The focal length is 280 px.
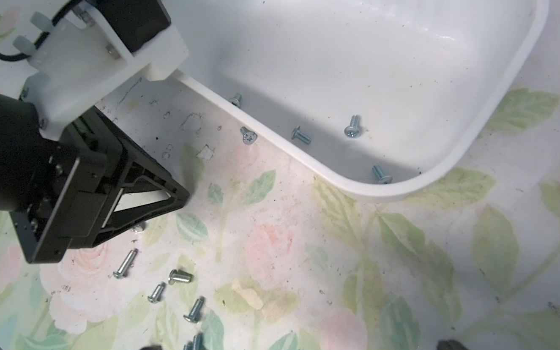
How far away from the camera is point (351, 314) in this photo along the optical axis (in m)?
0.19

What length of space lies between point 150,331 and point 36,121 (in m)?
0.16

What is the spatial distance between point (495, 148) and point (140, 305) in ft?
0.97

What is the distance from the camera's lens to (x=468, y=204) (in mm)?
191

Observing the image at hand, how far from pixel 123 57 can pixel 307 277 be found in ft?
0.57

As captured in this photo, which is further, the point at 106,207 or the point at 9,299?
the point at 9,299

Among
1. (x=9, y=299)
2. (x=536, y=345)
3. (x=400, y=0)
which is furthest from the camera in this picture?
(x=9, y=299)

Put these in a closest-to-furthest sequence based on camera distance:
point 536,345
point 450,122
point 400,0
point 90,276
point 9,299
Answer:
point 536,345 → point 450,122 → point 400,0 → point 90,276 → point 9,299

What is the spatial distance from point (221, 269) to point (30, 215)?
0.407 ft

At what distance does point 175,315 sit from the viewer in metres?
0.23

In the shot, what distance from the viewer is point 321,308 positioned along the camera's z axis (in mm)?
198

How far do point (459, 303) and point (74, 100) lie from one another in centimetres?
25.2

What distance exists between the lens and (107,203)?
0.585 feet

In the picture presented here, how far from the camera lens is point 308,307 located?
200 mm

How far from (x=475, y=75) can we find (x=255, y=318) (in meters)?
0.24

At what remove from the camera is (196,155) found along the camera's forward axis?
26.7 centimetres

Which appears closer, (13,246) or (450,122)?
(450,122)

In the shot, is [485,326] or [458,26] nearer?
[485,326]

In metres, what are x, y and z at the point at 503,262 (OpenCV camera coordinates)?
(0.142, 0.052, 0.175)

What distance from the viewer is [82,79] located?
15.9 centimetres

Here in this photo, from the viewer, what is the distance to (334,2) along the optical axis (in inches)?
10.73

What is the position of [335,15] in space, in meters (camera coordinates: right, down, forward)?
(0.052, -0.135, 0.268)

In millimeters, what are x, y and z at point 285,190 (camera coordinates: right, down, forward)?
(5, 12, 233)
